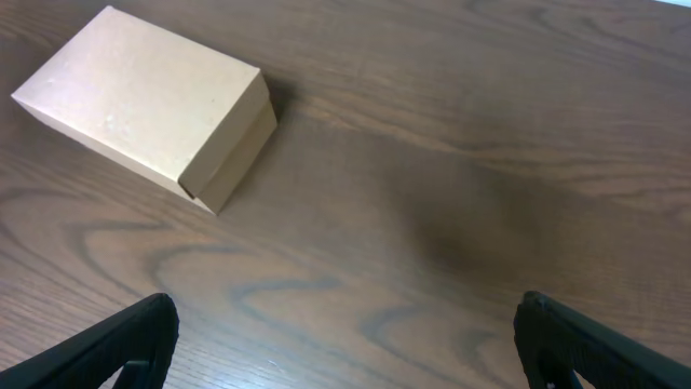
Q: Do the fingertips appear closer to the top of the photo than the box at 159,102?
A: No.
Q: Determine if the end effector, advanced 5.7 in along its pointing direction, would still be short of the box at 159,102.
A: yes
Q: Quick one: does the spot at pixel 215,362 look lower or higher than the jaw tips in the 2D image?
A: The spot at pixel 215,362 is lower in the 2D image.
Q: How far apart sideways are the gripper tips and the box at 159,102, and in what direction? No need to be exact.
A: From here, 17 cm to the left.
